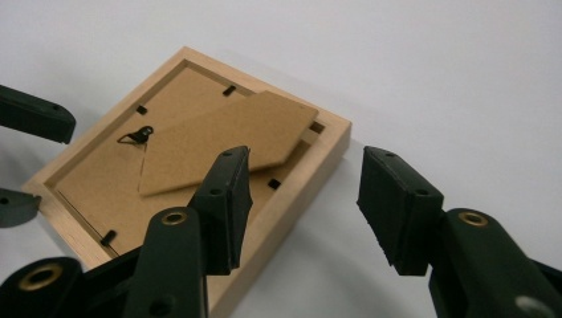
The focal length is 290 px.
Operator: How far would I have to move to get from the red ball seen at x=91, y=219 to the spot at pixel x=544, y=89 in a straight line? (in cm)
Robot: Red ball not visible
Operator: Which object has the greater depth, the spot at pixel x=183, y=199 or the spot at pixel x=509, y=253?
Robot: The spot at pixel x=183, y=199
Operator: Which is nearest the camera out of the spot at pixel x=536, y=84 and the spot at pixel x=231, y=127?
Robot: The spot at pixel x=231, y=127
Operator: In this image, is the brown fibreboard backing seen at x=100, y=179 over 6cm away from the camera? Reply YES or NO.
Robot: YES
